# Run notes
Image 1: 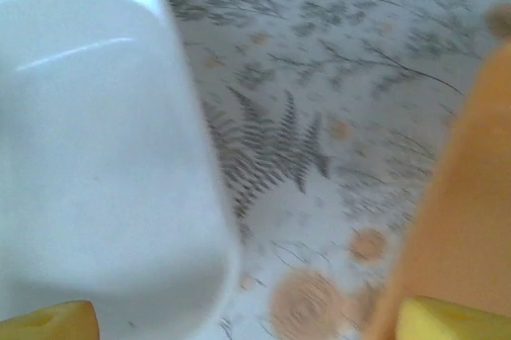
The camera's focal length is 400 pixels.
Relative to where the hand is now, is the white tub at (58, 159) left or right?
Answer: Left.
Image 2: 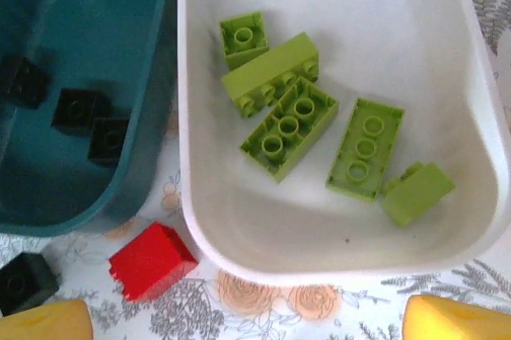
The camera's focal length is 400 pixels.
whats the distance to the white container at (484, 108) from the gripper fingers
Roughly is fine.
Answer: 7 in.
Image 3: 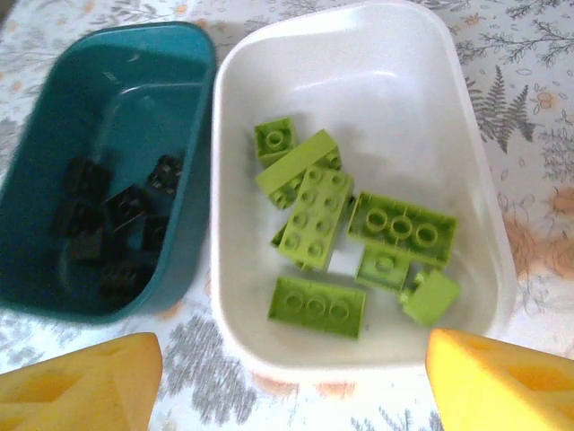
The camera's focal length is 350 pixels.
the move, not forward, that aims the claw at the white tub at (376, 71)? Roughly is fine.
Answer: Right: 3 in, up: 2 in.
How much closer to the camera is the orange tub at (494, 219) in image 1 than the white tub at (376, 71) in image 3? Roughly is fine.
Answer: 2 in.
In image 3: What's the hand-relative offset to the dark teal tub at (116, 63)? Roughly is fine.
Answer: Left: 6 in, up: 2 in, forward: 11 in.
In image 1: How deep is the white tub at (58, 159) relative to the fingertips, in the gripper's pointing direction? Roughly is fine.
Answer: 7 in.
